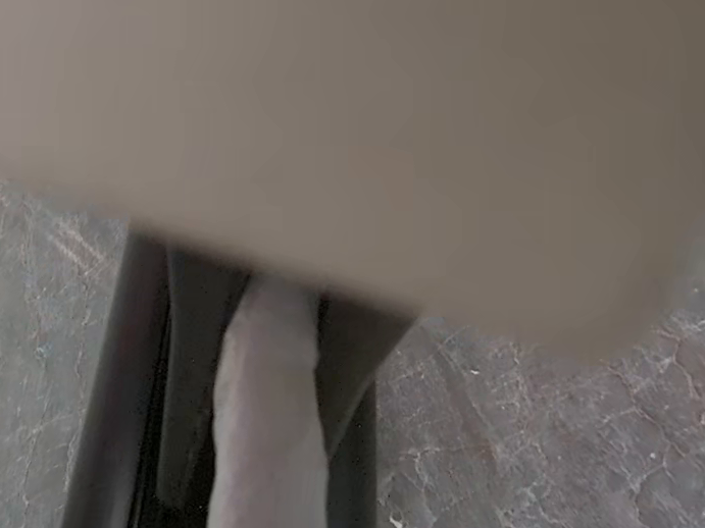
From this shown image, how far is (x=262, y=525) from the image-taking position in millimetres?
83

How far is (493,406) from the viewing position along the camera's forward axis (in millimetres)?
313

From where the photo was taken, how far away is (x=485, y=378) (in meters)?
0.32

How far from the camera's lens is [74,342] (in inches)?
18.43

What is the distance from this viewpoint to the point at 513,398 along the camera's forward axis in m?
0.31

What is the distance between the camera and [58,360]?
46.8 cm
